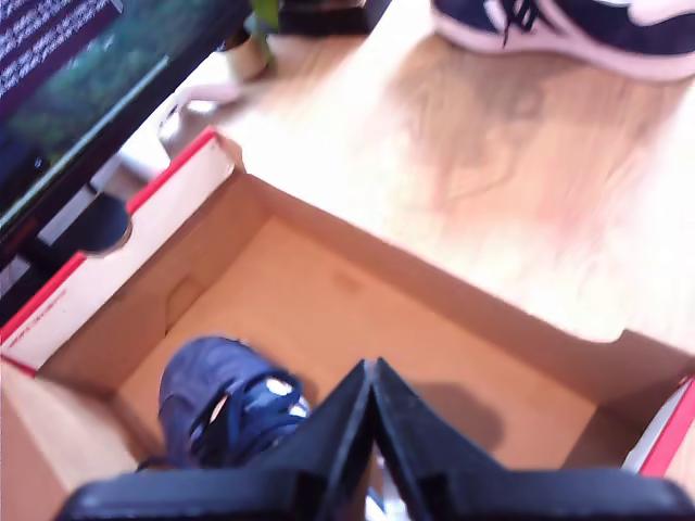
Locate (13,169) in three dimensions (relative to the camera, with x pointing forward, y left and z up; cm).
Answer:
(34.1, 24.0, 7.0)

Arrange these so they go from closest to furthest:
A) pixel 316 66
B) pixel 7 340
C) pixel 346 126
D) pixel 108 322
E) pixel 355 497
pixel 355 497 < pixel 7 340 < pixel 108 322 < pixel 346 126 < pixel 316 66

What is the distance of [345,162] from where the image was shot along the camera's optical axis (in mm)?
476

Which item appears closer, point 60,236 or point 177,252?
point 177,252

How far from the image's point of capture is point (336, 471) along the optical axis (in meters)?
0.080

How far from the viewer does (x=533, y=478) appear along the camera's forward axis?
2.22 inches

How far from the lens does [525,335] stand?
11.32 inches

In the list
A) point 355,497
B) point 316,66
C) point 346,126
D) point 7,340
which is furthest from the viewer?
point 316,66

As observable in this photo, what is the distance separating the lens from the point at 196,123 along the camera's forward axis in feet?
1.902

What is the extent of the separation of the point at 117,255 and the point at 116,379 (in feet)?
0.371

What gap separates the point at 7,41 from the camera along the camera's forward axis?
1.044ft

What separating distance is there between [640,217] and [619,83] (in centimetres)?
14.7

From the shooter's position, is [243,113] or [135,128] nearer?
[135,128]

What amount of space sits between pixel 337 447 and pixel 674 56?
45.1 centimetres

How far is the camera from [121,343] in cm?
38.2

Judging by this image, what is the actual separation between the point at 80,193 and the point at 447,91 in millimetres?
413

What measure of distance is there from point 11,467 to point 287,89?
1.461 ft

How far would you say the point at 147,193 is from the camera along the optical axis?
1.120 ft

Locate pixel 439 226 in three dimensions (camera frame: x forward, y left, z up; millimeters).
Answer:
(405, -66, 37)

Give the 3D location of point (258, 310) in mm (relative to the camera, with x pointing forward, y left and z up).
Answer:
(405, 83, -33)

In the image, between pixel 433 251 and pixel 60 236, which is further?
pixel 60 236

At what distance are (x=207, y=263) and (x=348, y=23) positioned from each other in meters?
0.338

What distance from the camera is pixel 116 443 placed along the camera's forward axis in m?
0.320
